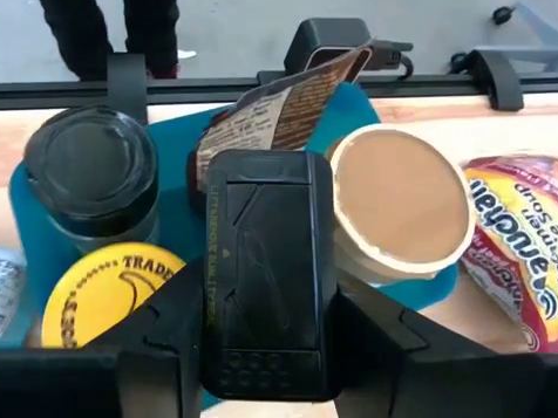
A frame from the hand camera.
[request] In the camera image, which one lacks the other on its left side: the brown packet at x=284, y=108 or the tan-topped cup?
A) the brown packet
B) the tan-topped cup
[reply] A
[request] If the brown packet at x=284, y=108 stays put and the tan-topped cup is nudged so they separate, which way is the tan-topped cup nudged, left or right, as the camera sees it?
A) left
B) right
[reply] B
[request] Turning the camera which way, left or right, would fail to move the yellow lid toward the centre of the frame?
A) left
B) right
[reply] B
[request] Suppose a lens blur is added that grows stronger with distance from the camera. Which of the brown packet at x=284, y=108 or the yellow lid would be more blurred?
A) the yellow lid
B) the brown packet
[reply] B
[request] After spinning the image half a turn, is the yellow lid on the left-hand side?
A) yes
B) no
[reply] B
